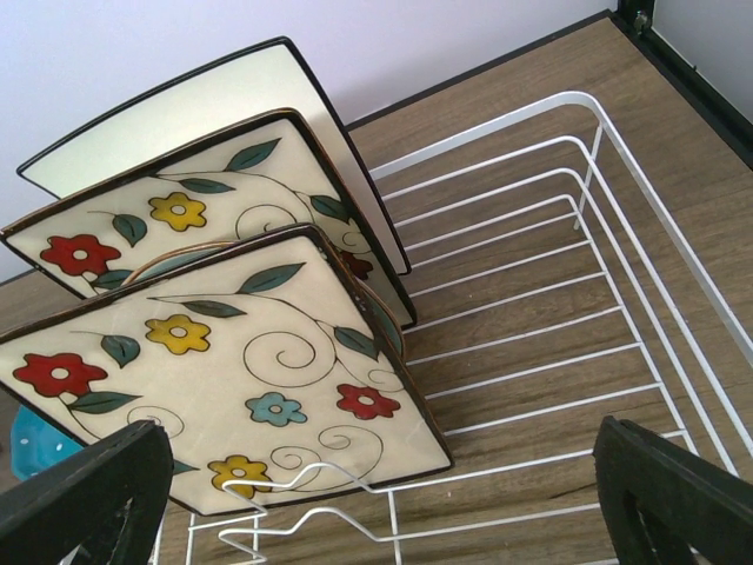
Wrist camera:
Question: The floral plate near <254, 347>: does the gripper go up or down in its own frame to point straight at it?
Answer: Move down.

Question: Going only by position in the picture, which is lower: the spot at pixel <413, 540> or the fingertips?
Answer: In the picture, the spot at pixel <413, 540> appears lower than the fingertips.

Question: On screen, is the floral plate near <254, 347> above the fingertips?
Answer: Yes.

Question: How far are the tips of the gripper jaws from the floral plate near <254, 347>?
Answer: 16.3 centimeters from the fingertips.

